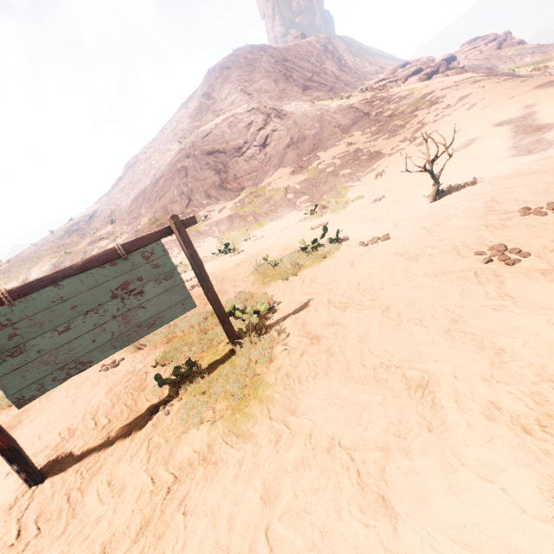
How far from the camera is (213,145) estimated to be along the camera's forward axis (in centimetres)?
2588

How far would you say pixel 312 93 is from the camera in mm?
32938

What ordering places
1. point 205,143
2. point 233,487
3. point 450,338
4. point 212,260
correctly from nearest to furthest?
1. point 233,487
2. point 450,338
3. point 212,260
4. point 205,143

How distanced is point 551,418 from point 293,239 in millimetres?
9727

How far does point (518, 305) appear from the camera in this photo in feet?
9.86

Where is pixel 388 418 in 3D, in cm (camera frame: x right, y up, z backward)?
(95, -121, -237)

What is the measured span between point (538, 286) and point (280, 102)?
36.0m

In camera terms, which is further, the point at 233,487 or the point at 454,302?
the point at 454,302

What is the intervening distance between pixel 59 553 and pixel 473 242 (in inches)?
255

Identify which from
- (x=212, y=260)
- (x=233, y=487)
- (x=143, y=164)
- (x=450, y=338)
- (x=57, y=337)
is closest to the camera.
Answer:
(x=233, y=487)

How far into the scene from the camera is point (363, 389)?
277 centimetres

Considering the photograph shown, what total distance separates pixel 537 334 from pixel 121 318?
4.70m

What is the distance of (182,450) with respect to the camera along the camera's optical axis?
9.62 ft

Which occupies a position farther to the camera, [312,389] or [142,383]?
[142,383]

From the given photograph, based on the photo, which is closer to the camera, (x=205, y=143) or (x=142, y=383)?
(x=142, y=383)

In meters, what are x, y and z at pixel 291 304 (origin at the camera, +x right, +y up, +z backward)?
(0.28, -0.53, -5.35)

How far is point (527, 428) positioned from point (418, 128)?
62.2 ft

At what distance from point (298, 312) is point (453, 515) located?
346 centimetres

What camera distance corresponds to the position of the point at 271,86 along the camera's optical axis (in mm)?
35000

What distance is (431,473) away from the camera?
1.87 m

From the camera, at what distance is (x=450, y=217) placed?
21.1 feet

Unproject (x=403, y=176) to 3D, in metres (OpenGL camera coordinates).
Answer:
(6.07, 4.83, -13.26)

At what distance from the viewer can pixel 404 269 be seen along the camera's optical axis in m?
4.89
